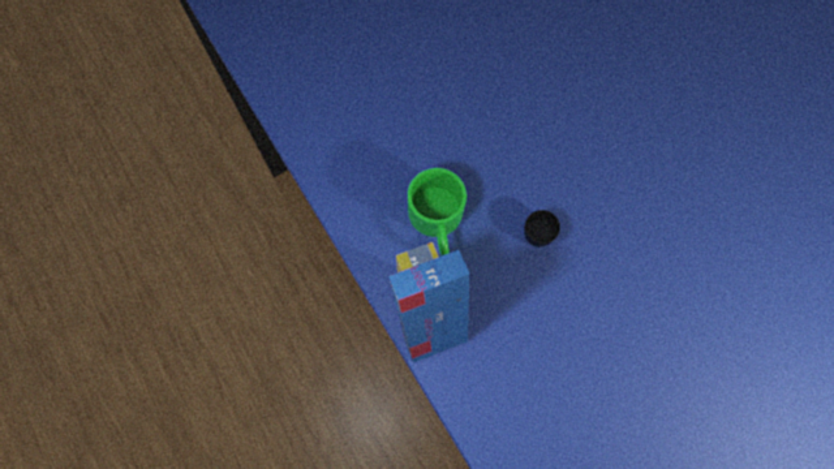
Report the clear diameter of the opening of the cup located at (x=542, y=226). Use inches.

2

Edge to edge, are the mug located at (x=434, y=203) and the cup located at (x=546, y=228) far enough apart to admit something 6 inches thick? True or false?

false

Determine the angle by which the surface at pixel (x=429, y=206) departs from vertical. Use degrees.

90

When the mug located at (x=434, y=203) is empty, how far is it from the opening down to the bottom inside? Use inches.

2

